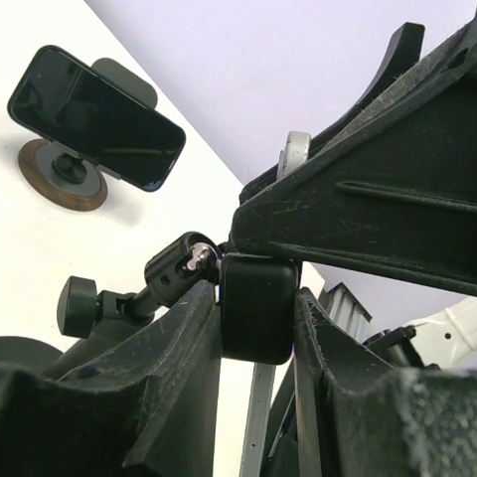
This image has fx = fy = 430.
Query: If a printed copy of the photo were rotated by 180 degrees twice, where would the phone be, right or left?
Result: Left
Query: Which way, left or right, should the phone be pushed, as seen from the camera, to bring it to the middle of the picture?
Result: Right
